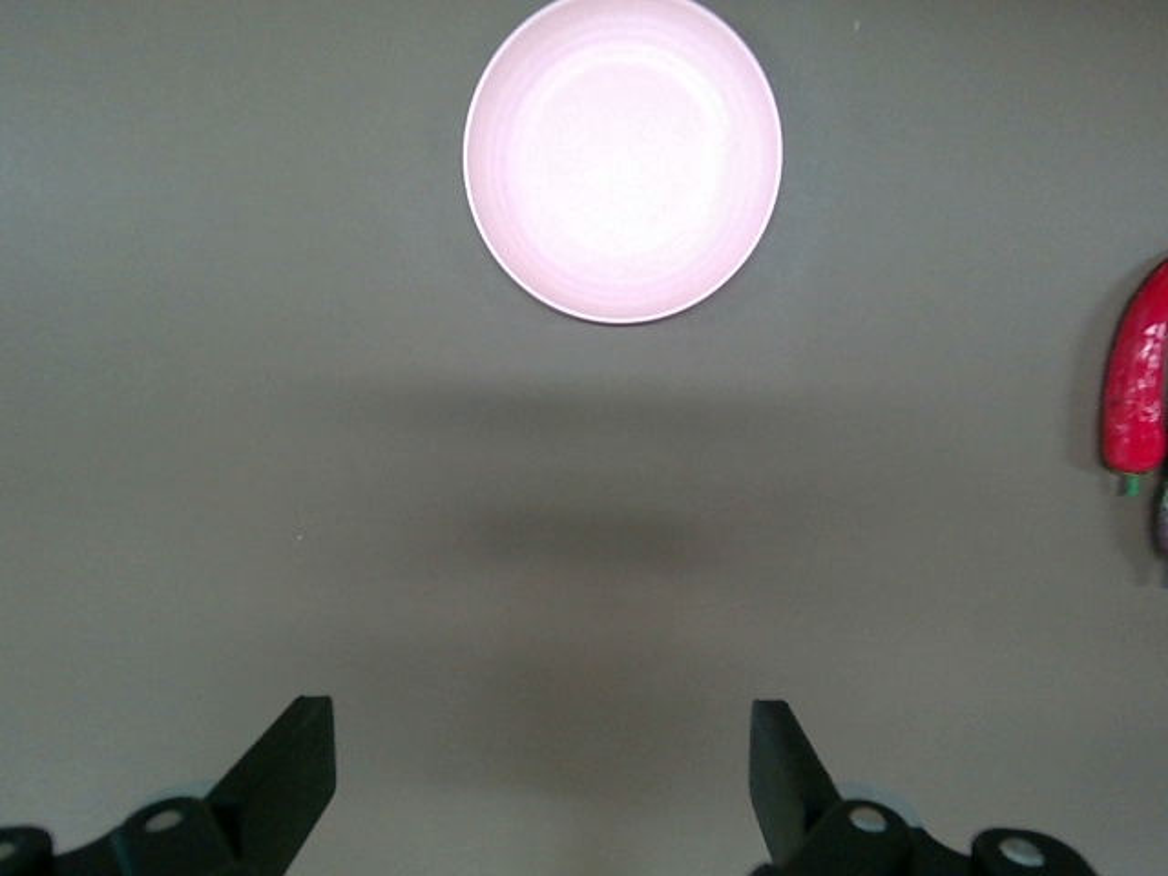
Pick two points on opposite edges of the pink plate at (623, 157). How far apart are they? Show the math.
Real size ≈ 19.9 cm
Opposite edges: (464, 162), (782, 162)
Size in pixels = 782 - 464 = 318 px
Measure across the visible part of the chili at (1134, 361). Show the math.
Real size ≈ 11.9 cm
Opposite edges: (1134, 294), (1134, 473)
Size in pixels = 473 - 294 = 179 px
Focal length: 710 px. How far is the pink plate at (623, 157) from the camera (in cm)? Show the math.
Distance from the camera = focal length × real size / size in pixels = 710 × 19.9 / 318 = 44.4 cm
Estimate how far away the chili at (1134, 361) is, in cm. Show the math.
Distance from the camera = focal length × real size / size in pixels = 710 × 11.9 / 179 = 47.2 cm
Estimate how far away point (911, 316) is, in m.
0.474
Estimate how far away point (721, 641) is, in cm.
52.9
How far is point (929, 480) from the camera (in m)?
0.498
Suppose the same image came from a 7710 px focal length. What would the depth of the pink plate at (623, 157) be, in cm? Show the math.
Distance from the camera = focal length × real size / size in pixels = 7710 × 19.9 / 318 = 482.5 cm
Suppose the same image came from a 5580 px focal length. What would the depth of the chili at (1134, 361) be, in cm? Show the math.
Distance from the camera = focal length × real size / size in pixels = 5580 × 11.9 / 179 = 371.0 cm
